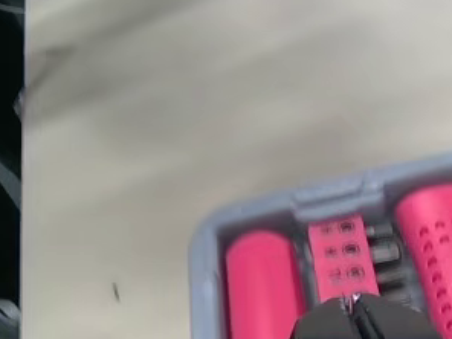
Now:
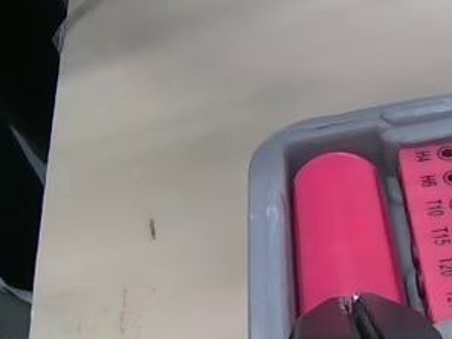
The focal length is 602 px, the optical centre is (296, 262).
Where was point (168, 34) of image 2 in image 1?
[119, 107]
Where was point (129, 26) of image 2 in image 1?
[84, 99]
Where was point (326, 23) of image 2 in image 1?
[254, 95]
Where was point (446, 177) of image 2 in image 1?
[345, 250]
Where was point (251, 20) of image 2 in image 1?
[190, 92]
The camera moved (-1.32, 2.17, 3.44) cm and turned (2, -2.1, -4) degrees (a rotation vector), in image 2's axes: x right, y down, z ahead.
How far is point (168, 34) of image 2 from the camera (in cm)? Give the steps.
Same point in image 1: (119, 107)
Lens distortion: small
Corrected for the turn = (119, 107) rotated by (-2, 2.1, 4) degrees = (154, 120)
Shift in y = 120 − 34 = 86 px
Pixels from centre = 120 − 262 = -142 px
Depth = (focal length × move down − pixels from centre × move ahead) ÷ shift = (602 × 2.17 − (-142) × 3.44) ÷ 86 = (1306.34 − (-488.48)) ÷ 86 = 1794.82 ÷ 86 = 20.9 cm
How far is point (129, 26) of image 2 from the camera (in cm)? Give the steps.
Same point in image 1: (84, 99)
Lens distortion: small
Corrected for the turn = (84, 99) rotated by (-2, 2.1, 4) degrees = (121, 110)
Shift in y = 110 − 26 = 84 px
Pixels from centre = 110 − 262 = -152 px
Depth = (focal length × move down − pixels from centre × move ahead) ÷ shift = (602 × 2.17 − (-152) × 3.44) ÷ 84 = (1306.34 − (-522.88)) ÷ 84 = 1829.22 ÷ 84 = 21.8 cm
